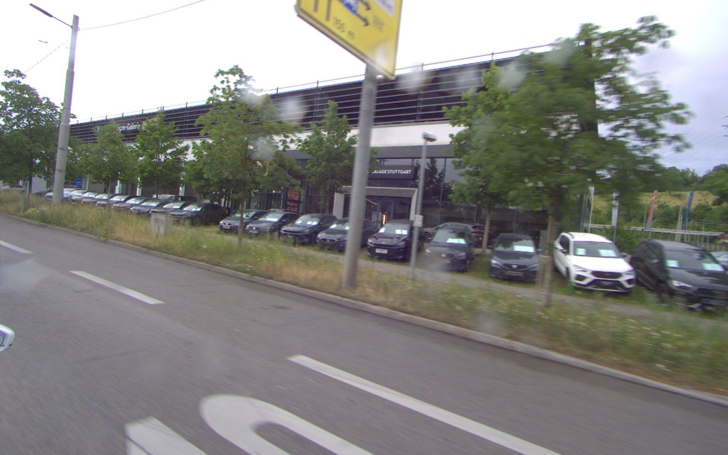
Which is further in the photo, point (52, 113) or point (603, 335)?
point (52, 113)

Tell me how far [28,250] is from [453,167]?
54.2 ft

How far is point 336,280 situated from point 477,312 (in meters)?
3.53

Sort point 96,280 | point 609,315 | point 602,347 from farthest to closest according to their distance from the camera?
point 609,315
point 96,280
point 602,347

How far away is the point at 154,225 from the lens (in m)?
15.5

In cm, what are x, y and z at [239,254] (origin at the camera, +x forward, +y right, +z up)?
(1182, -398, -51)

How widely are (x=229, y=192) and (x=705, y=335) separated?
93.1 feet

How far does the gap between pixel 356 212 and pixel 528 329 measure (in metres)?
4.32

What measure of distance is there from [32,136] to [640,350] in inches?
1217

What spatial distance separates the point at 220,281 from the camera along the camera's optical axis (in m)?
9.22

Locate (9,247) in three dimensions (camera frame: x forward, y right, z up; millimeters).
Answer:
(10355, -9853, -249)

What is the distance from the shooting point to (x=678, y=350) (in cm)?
593

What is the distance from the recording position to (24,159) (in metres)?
22.6

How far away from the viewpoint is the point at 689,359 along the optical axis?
572 cm

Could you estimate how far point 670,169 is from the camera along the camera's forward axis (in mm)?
6533

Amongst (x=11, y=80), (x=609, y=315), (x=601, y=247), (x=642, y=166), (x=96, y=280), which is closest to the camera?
(x=642, y=166)

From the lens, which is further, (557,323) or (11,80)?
(11,80)

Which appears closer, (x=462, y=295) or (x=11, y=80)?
(x=462, y=295)

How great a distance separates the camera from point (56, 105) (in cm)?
2423

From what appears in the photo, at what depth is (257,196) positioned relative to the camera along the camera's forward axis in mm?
28973

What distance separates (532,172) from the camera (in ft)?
23.1

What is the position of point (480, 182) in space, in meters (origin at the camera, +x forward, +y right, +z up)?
(16.21, 4.98, 2.29)

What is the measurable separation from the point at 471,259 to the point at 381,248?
4.11 m
